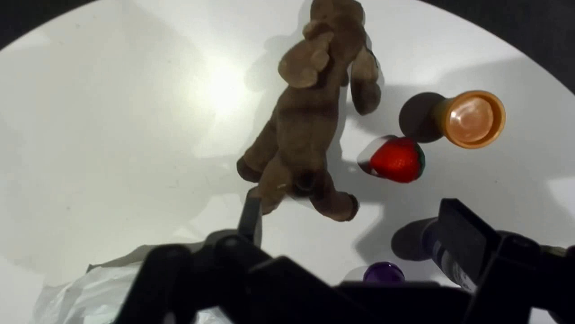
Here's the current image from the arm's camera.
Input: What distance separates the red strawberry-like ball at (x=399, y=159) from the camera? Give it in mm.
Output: Around 307 mm.
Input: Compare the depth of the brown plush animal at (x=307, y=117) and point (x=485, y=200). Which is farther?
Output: Point (x=485, y=200).
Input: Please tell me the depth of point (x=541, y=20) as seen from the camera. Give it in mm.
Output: Around 904 mm.
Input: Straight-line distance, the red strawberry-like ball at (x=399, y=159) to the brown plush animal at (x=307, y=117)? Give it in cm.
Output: Around 10.1 cm.
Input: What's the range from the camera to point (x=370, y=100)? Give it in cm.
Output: Around 26.5 cm.
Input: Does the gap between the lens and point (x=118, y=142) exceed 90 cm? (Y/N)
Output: N.
